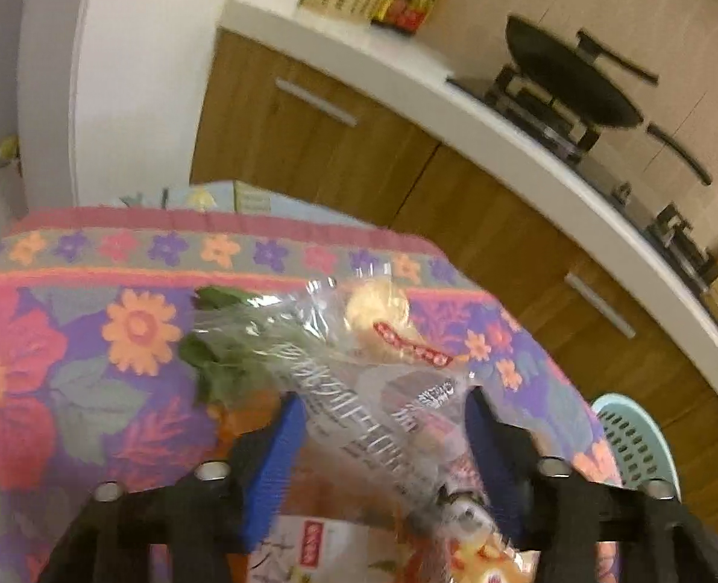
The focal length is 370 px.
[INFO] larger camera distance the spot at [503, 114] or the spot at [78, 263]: the spot at [503, 114]
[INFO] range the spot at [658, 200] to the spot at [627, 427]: 67.6 centimeters
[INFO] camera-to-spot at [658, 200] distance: 73.8 centimeters
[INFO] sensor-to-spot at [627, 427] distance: 43.9 centimeters
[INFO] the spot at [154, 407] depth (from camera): 16.6 centimeters
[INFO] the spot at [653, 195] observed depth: 73.9 centimeters
